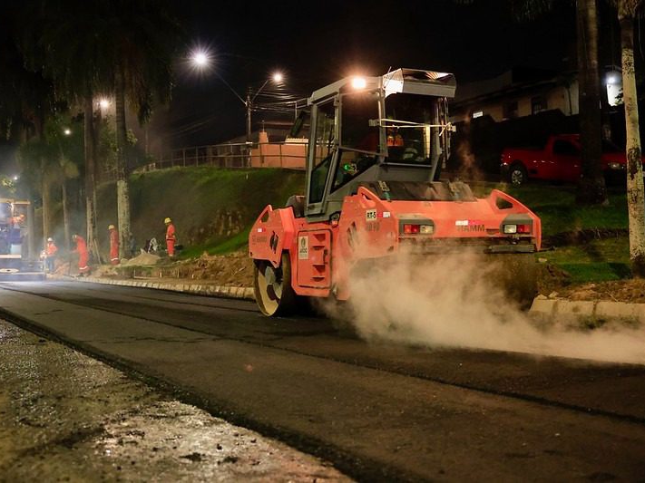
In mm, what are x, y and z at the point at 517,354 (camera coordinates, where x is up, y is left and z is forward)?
(-1123, -1931, 6811)

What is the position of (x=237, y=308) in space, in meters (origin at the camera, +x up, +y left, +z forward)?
(-1.28, 1.63, 13.13)

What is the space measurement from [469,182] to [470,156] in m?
15.1

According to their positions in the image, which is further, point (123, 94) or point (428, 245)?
point (123, 94)

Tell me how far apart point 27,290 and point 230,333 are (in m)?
12.2

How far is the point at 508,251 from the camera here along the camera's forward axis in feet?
28.6

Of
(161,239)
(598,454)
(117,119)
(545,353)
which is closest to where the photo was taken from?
(598,454)

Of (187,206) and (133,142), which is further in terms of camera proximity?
(133,142)

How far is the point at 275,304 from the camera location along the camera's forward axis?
11.3m

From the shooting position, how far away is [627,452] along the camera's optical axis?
3749mm

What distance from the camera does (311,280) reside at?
32.4 ft

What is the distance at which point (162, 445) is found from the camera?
4.09 m

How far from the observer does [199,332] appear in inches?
367

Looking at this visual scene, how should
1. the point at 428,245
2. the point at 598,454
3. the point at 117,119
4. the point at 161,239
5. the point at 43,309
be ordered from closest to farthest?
1. the point at 598,454
2. the point at 428,245
3. the point at 43,309
4. the point at 117,119
5. the point at 161,239

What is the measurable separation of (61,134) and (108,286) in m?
18.6

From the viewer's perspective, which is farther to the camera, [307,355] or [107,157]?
[107,157]

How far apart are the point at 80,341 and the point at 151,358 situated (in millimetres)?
1769

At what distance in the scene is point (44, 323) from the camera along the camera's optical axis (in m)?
10.4

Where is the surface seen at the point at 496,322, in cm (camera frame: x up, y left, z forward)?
(-104, -224, 883)

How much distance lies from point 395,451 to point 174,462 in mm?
1228

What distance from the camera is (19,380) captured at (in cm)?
610

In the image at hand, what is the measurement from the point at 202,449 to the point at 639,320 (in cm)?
670

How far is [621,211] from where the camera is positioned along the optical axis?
646 inches
